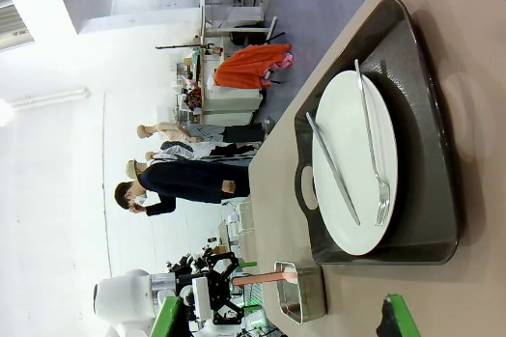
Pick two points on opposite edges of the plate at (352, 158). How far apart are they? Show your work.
Real size ≈ 25.5 cm
Edge pixels: (354, 71), (354, 254)
Size in the image = 254 − 71 = 183 px
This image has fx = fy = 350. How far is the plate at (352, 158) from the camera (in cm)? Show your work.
Distance from the camera = focal length × real size / size in the image = 350 × 25.5 / 183 = 48.8 cm
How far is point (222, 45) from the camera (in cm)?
386.9
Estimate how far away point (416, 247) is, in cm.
38.2
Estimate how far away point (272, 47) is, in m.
3.126
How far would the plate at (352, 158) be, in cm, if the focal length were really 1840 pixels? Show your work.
Distance from the camera = focal length × real size / size in the image = 1840 × 25.5 / 183 = 256.4 cm
